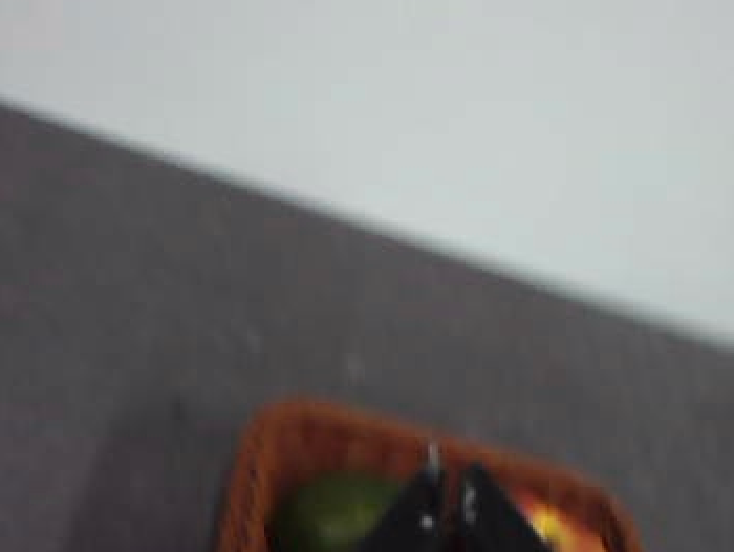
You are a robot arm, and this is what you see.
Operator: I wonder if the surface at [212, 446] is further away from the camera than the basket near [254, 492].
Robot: yes
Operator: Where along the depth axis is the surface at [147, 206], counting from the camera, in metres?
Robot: approx. 0.718 m
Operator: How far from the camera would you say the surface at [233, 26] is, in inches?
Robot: approx. 28.1 in
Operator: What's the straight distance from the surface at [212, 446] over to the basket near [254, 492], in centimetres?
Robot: approx. 11.8 cm
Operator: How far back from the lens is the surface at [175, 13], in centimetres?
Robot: approx. 71.3 cm
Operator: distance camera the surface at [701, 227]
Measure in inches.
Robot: approx. 30.0 in
